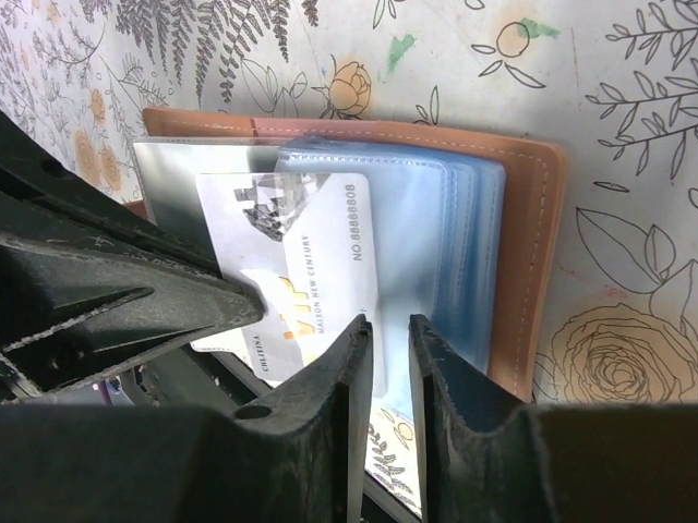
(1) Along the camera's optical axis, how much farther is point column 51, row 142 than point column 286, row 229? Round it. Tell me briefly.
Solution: Around 24 centimetres, I think.
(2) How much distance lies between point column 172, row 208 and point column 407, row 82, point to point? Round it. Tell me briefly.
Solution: Best guess: 9 centimetres.
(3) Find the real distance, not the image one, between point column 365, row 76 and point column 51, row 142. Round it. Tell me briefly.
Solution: About 34 centimetres apart.
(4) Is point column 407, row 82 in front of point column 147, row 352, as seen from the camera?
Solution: yes
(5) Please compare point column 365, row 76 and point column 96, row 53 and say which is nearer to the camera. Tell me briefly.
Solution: Point column 365, row 76, it seems.
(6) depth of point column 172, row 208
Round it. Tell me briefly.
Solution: Estimated at 17 centimetres.
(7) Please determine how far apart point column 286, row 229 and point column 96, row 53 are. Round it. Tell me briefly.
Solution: Straight line: 21 centimetres.
